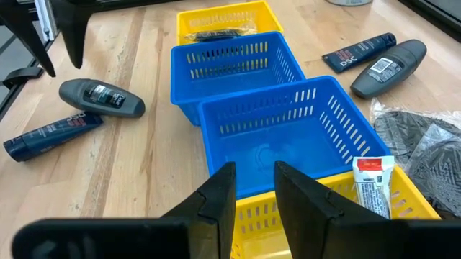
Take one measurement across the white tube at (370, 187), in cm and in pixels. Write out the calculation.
Actual span ≈ 2.7 cm
Endpoints: (356, 187), (390, 187)
Span in the image = 390 − 356 = 34 px
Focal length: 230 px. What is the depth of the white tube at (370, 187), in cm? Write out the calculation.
Depth = focal length × actual span ÷ span in the image = 230 × 2.7 ÷ 34 = 18.3 cm
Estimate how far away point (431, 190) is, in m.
0.21
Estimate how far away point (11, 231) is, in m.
0.23
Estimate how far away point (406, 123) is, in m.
0.27
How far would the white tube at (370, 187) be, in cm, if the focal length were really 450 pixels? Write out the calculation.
Depth = focal length × actual span ÷ span in the image = 450 × 2.7 ÷ 34 = 35.7 cm
